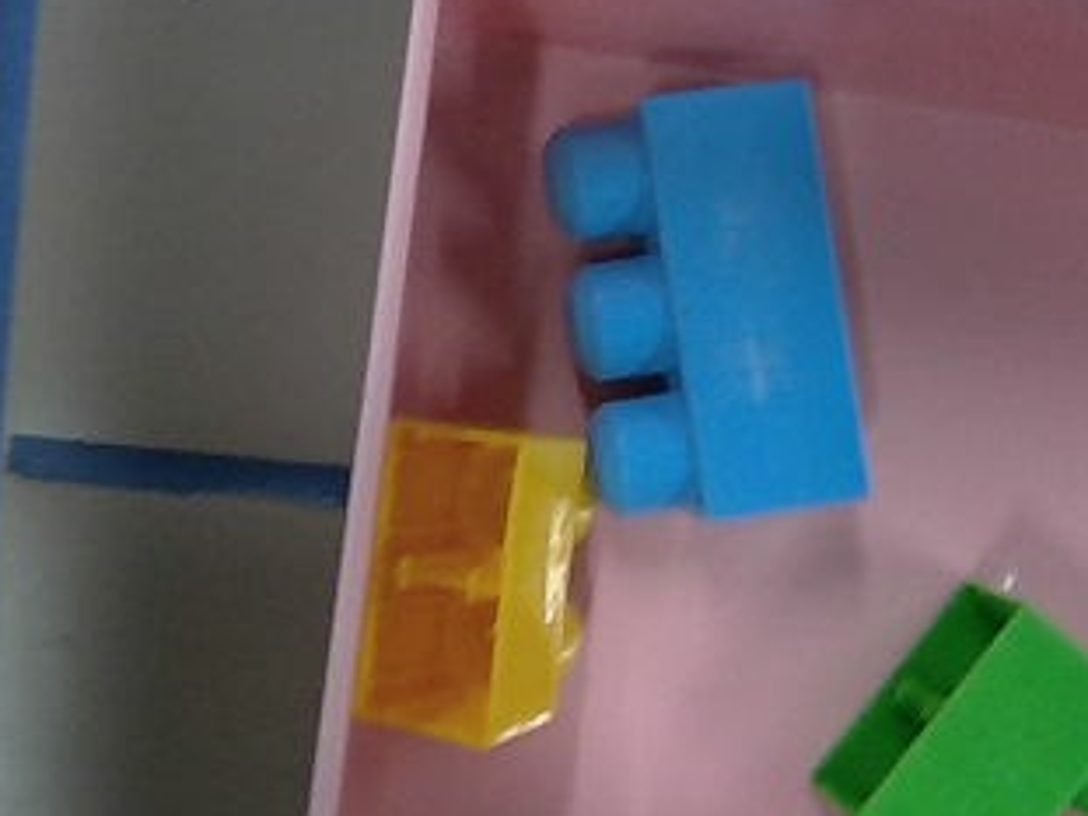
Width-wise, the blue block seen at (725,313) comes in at 2.3 inches.
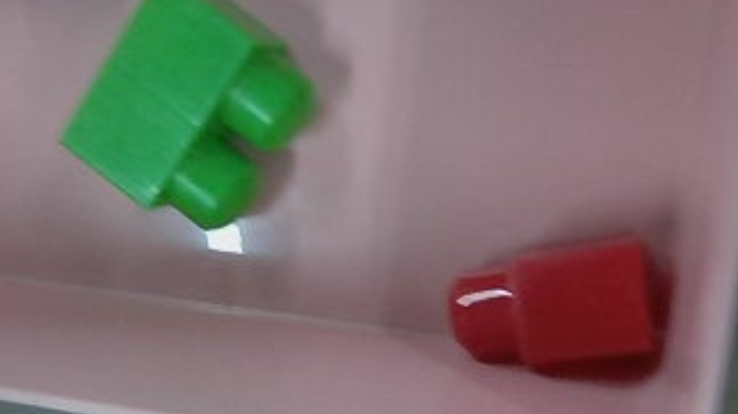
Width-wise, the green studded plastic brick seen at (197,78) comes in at 2.2 inches.
